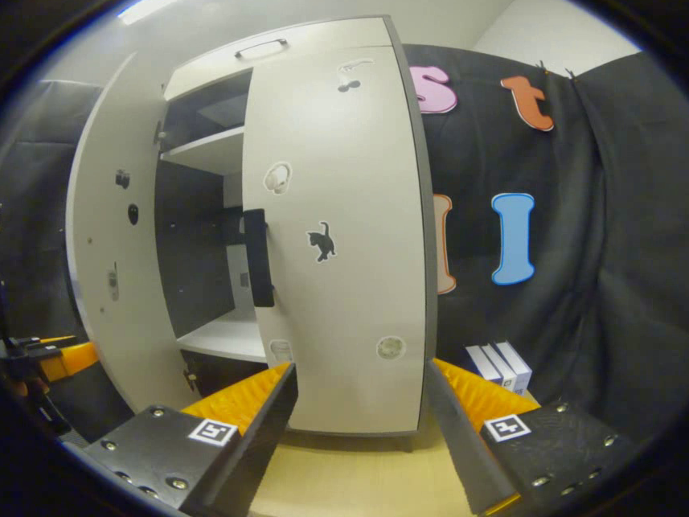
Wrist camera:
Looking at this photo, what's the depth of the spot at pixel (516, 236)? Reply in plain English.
Seen from the camera, the spot at pixel (516, 236) lies at a depth of 643 mm.
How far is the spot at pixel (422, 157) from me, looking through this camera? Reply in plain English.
The picture puts the spot at pixel (422, 157) at a depth of 297 mm.
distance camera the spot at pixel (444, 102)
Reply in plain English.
The depth at the spot at pixel (444, 102) is 606 mm.
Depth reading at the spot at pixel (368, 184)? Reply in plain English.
The distance between the lens and the spot at pixel (368, 184) is 307 mm.
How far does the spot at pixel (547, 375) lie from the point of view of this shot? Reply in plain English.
The depth of the spot at pixel (547, 375) is 676 mm.
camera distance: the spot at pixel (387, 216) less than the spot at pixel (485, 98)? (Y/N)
Y
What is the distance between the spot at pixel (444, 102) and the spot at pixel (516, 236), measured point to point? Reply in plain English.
Taking depth into account, the spot at pixel (444, 102) and the spot at pixel (516, 236) are 516 mm apart.
